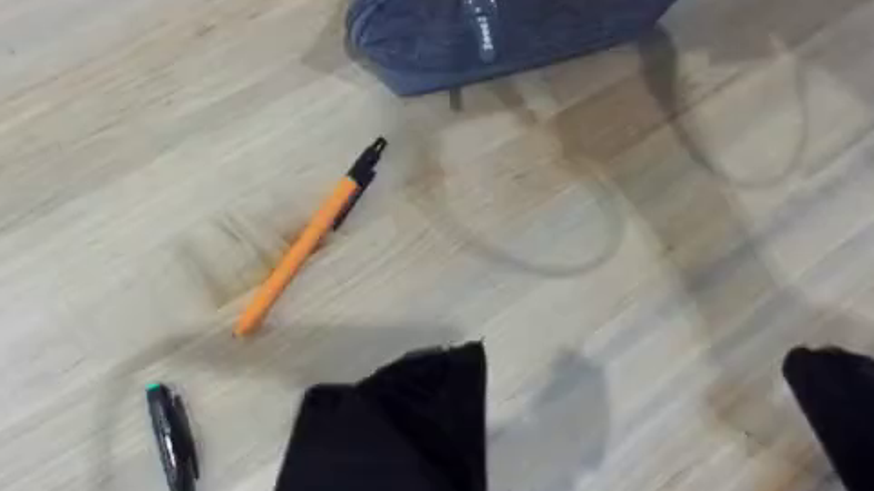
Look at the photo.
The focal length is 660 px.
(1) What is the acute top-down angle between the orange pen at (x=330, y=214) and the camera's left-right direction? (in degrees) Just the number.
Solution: 57
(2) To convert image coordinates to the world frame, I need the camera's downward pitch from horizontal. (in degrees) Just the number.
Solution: 74
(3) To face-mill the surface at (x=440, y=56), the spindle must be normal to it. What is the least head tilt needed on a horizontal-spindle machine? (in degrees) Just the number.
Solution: 19
